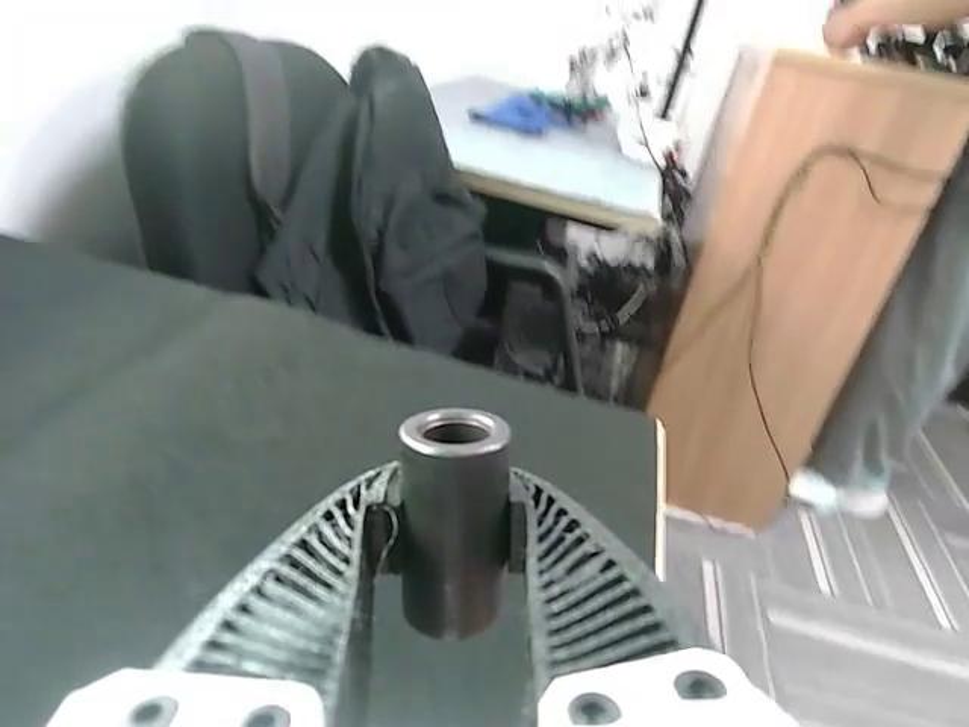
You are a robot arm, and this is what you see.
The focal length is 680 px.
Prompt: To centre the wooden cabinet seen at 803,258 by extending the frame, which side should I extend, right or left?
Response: right

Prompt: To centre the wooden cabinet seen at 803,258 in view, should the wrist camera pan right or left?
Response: right

